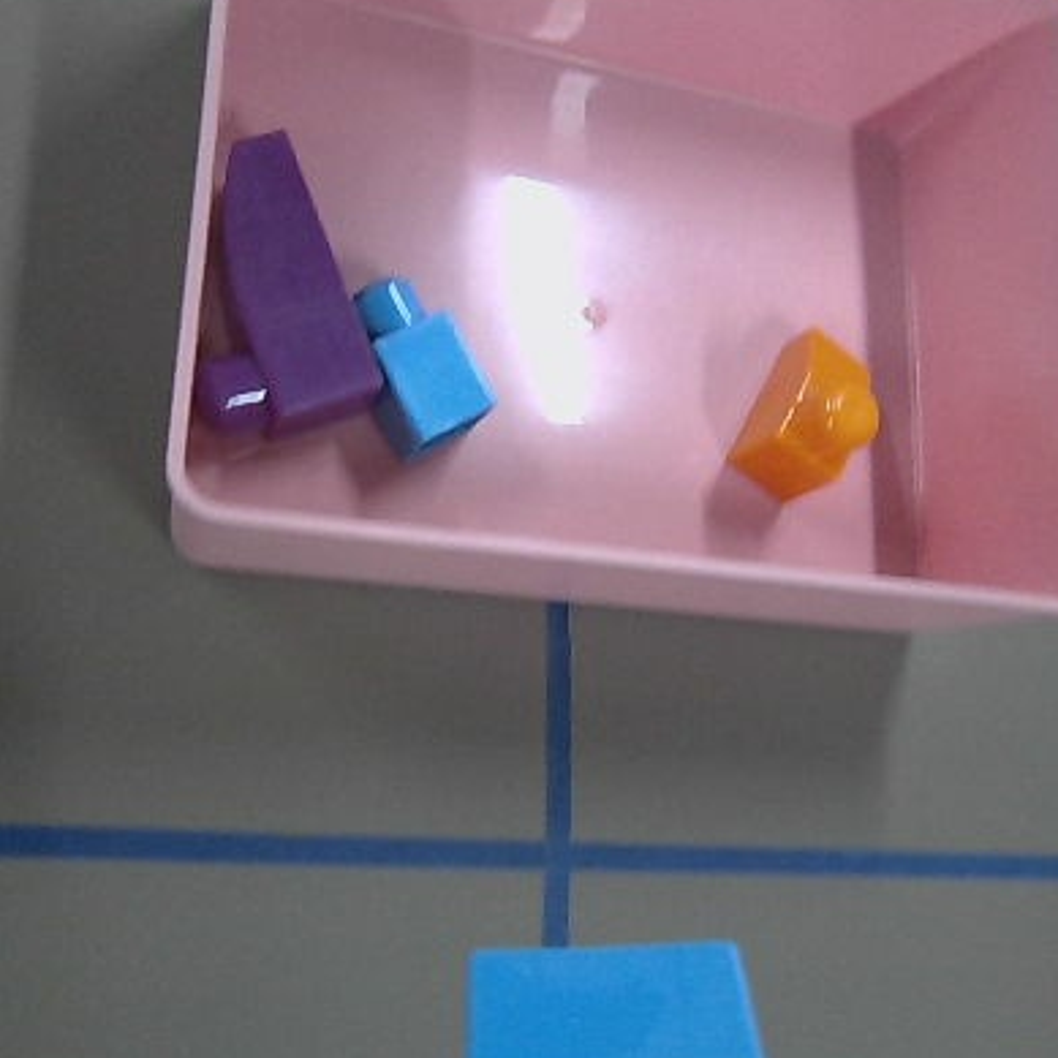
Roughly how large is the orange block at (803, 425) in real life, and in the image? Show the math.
True size: about 6.6 cm
Opposite edges: (759, 485), (856, 356)
Apparent size = sqrt((856 - 759)^2 + (485 - 356)^2) = 161 px
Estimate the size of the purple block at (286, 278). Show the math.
True size: about 10.2 cm
Opposite edges: (244, 139), (329, 420)
Apparent size = sqrt((329 - 244)^2 + (420 - 139)^2) = 294 px
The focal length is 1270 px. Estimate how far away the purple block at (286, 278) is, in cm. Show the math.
Distance from the camera = focal length * true size / apparent size = 1270 * 10.2 / 294 = 44.1 cm
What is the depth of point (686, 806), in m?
0.476
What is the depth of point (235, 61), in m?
0.470
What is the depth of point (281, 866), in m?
0.421
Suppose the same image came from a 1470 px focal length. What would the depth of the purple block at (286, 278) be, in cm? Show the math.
Distance from the camera = focal length * true size / apparent size = 1470 * 10.2 / 294 = 51.0 cm
